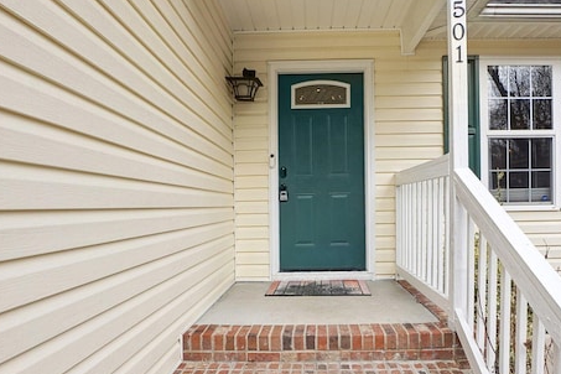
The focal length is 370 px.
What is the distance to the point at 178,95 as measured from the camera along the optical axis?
211cm

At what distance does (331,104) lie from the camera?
3.44 m

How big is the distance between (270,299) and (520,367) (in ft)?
5.71

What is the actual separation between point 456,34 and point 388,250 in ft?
6.35

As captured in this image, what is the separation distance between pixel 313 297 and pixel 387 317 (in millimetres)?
656

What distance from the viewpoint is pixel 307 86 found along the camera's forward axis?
11.4ft

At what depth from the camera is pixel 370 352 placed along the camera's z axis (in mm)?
1912

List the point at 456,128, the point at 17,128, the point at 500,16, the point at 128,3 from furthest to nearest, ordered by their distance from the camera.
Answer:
the point at 500,16 > the point at 456,128 > the point at 128,3 > the point at 17,128

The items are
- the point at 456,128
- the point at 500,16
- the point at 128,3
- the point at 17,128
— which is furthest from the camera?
the point at 500,16

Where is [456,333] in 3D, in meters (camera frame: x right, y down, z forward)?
(0.94, 0.79, 1.87)

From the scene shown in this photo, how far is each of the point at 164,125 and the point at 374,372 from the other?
1.60 m

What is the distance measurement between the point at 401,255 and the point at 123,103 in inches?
97.5

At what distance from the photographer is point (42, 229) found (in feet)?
3.61

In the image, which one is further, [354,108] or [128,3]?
[354,108]

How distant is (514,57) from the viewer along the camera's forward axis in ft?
10.8

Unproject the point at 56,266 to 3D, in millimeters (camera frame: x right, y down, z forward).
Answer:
(-639, 233, 1147)

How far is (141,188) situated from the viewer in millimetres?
1657

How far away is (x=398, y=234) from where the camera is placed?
3193 mm

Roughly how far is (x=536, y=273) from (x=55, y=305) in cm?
150

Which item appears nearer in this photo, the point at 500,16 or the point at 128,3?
the point at 128,3

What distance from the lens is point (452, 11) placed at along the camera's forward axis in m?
2.02

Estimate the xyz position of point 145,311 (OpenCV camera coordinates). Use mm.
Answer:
(-571, 539, 1659)

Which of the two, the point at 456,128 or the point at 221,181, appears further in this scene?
the point at 221,181
